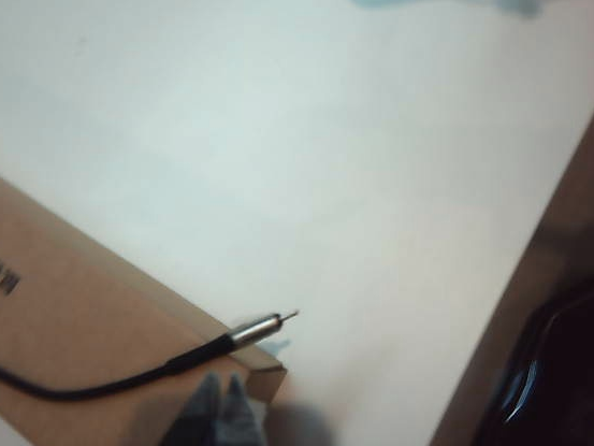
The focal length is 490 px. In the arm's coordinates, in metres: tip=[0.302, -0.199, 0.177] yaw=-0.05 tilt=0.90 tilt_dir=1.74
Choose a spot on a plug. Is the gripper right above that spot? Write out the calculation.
Plug: pixel (263, 324)
Spot straight below the gripper: (328, 390)
Offset right in the image: about -0.012 m
Offset up in the image: about 0.021 m
Image right, in the arm's axes = (cos(yaw), sin(yaw)) = (cos(-0.05), sin(-0.05)) = (0.999, -0.050)
Image up, in the arm's axes = (-sin(yaw), cos(yaw)) = (0.050, 0.999)
Move = offset right * image right + offset up * image up = -0.012 * (0.999, -0.050) + 0.021 * (0.050, 0.999) = (-0.011, 0.022) m
Goal = tip + move = (0.302, -0.199) + (-0.011, 0.022) = (0.291, -0.177) m
Length of the move = sqrt((-0.011)^2 + 0.022^2) = 0.025 m
Lined up (within 0.02 m)? 0.025 >= 0.02, so no
